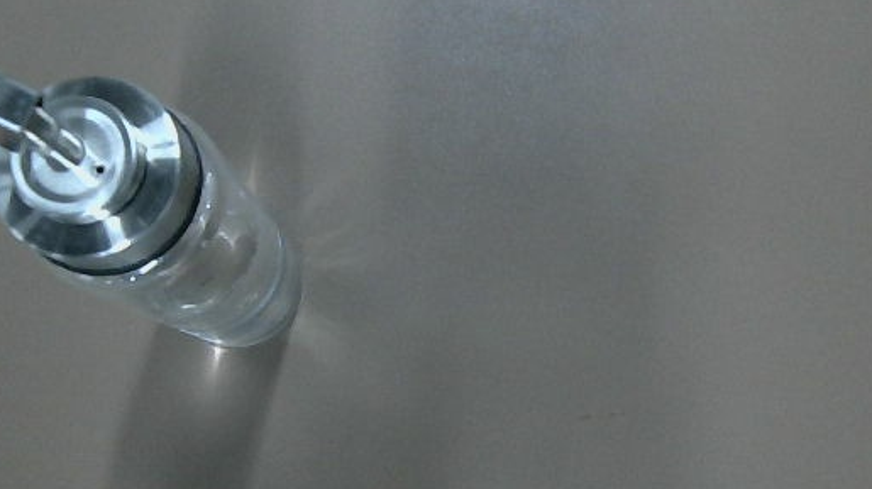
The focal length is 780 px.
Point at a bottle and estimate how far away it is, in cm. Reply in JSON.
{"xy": [110, 183], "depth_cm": 20.0}
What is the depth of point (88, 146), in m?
0.20
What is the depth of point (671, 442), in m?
0.35
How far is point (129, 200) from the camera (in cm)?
20.2
